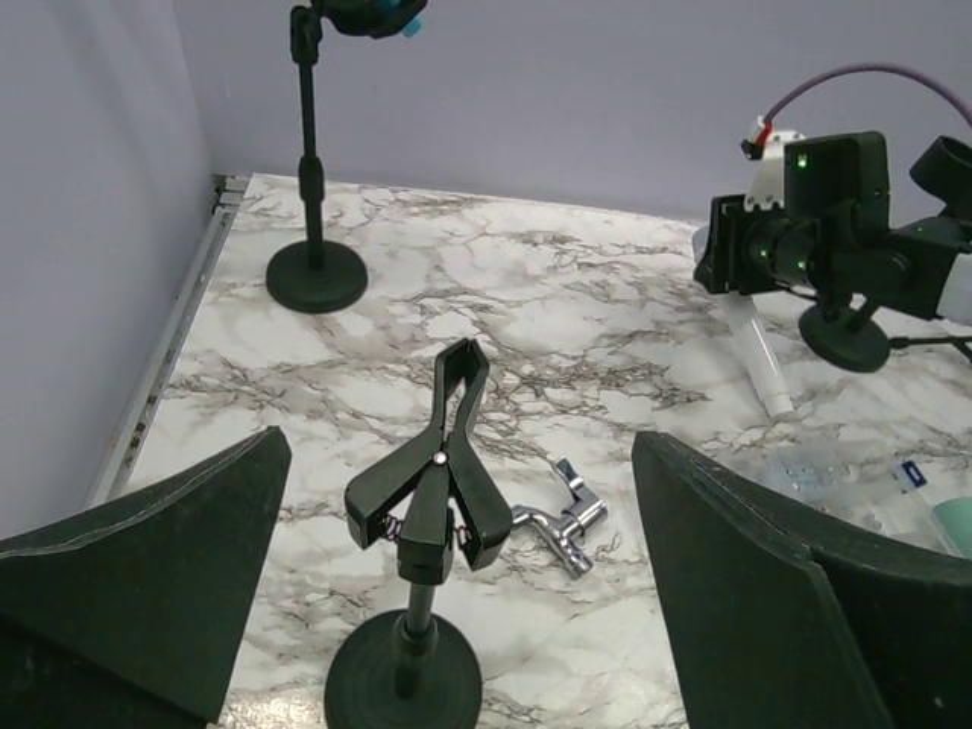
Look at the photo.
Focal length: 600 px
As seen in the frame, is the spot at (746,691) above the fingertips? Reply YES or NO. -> NO
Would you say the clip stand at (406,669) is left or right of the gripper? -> left
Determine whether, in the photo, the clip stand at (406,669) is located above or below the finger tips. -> below
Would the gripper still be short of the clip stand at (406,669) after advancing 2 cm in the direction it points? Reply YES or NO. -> NO
